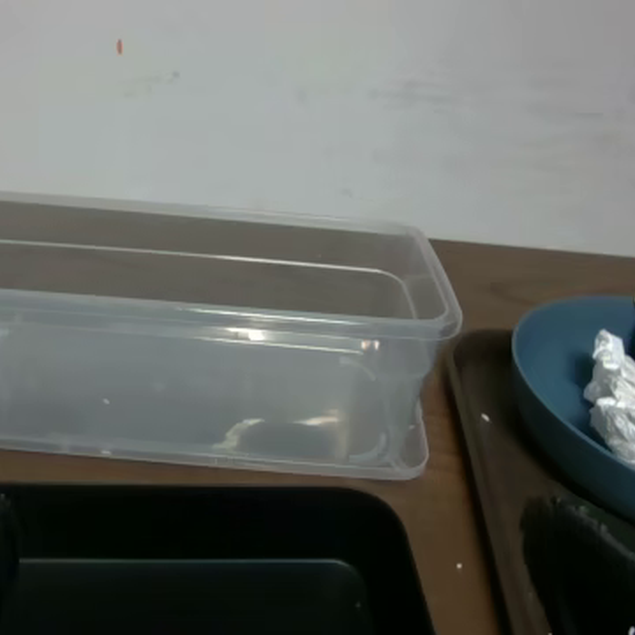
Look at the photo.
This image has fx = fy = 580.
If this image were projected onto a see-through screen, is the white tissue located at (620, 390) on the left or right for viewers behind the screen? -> left
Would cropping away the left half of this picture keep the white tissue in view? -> yes
